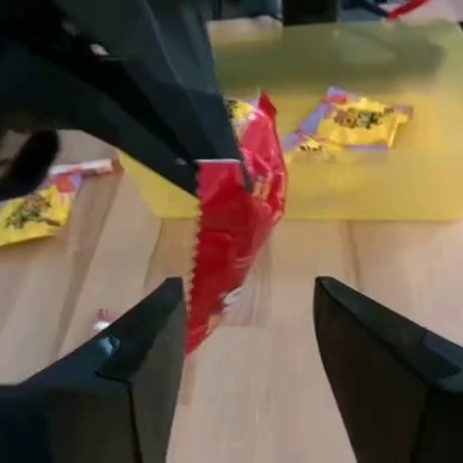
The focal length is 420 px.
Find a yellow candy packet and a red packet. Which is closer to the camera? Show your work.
Yellow candy packet: at (32, 216), depth ~ 32.9 cm
Red packet: at (241, 214), depth ~ 11.4 cm
Comparison: 11.4 < 32.9
Answer: red packet
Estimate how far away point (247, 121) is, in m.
0.135
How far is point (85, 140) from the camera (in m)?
0.420
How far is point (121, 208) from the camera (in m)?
0.342
